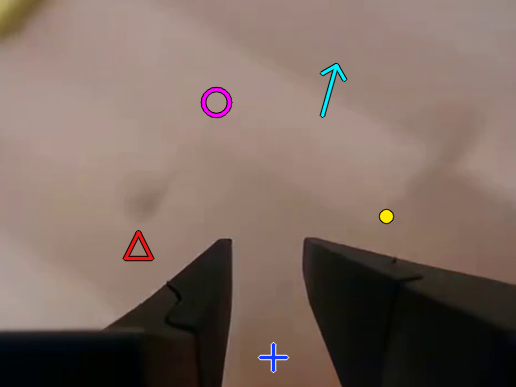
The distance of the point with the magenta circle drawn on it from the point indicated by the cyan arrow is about 2 inches.
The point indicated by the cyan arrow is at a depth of 7 inches.
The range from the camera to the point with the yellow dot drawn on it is 7 inches.
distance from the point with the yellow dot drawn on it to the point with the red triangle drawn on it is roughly 5 inches
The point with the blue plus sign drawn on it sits 7 inches from the camera.
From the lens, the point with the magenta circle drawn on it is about 7 inches away.
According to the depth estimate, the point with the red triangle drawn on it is 7 inches from the camera.
